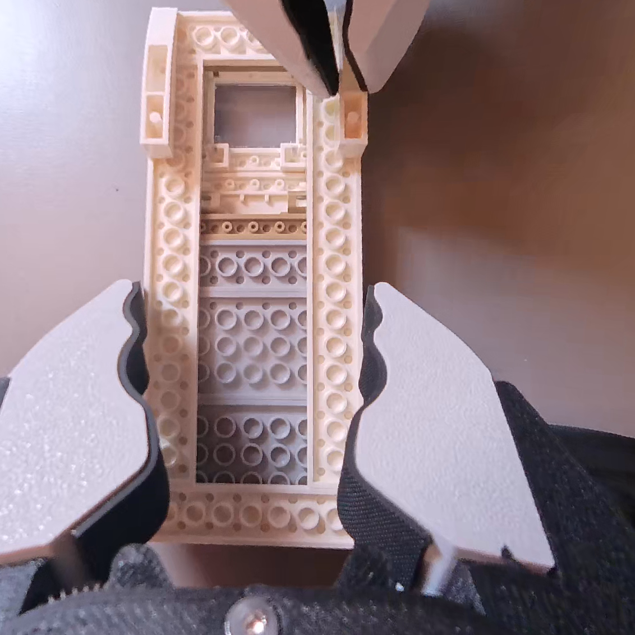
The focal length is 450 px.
Between point x=42, y=520 and point x=437, y=214, which is at greater depth?

point x=437, y=214

Quick one: depth of point x=512, y=147? In cm, please. Digits only.

15.7

Judge whether point x=515, y=61 lies more than 40cm away from the camera. Yes or no?

no

Determine whether point x=569, y=213 is positioned at a distance of less than 6cm from the camera. Yes or no?

no

Looking at this photo, what's the depth of point x=46, y=241? In cm, please. Digits only.

14.3

What is the depth value of point x=559, y=247? In cm, please. Digits only.

15.6

Roughly how far is point x=512, y=147 from point x=515, y=61 in the actual scene? In cm, please. Digits only.

2.9

